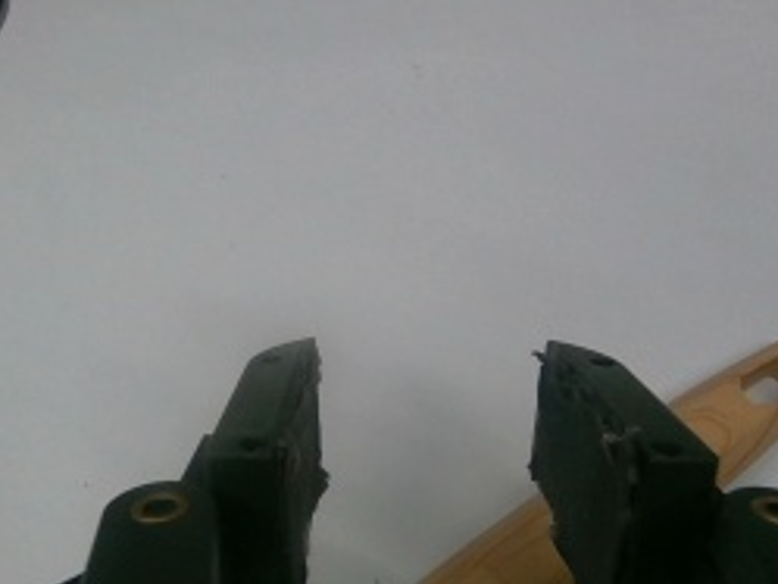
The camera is 163 millimetres above the table.
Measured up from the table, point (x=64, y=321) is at 0 millimetres.
